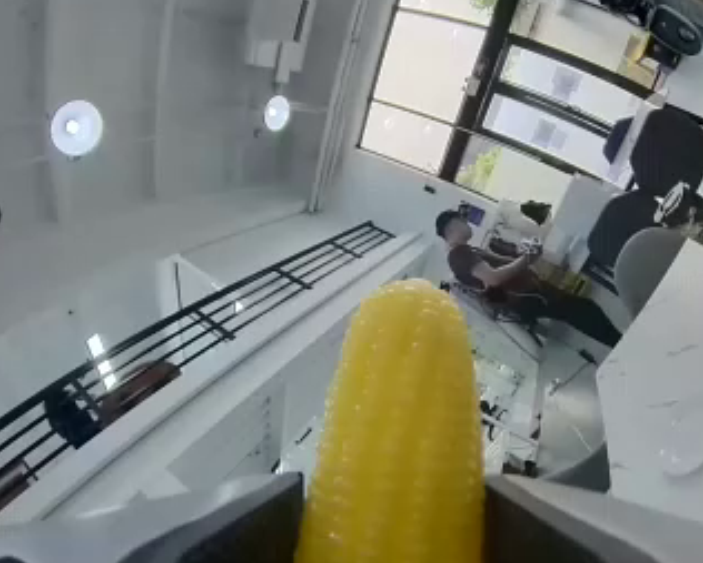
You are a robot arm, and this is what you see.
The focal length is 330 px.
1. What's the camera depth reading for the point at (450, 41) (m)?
4.7 m
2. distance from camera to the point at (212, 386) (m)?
2.5 m
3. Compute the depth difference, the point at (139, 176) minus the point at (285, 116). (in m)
-0.9 m
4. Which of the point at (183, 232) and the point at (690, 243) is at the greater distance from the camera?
the point at (183, 232)
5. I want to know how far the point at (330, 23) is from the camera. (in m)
4.7 m
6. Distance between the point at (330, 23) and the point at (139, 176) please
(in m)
3.6 m
